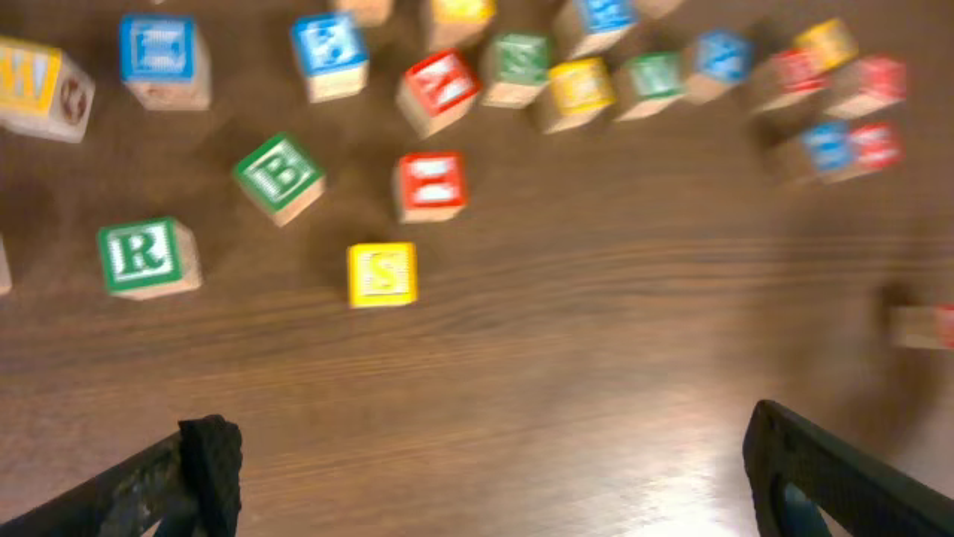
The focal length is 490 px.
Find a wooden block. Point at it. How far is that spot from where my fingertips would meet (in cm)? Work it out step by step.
Where the fingertips would meet: pixel (473, 440), depth ≈ 9.5 cm
Wooden block: pixel (279, 176), depth ≈ 23.5 cm
Ahead = object depth - fingertip depth = 23.5 - 9.5 = 14.0 cm
Right of the fingertips ≈ -9.6 cm
Down from the fingertips ≈ -7.9 cm
Distance = √(ahead² + right² + down²) = √(14.0² + (-9.6)² + (-7.9)²) = 18.7 cm
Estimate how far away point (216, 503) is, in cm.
8.5
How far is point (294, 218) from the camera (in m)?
0.264
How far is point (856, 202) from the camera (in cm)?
37.5
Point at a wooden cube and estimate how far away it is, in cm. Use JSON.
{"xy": [48, 90], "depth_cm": 21.3}
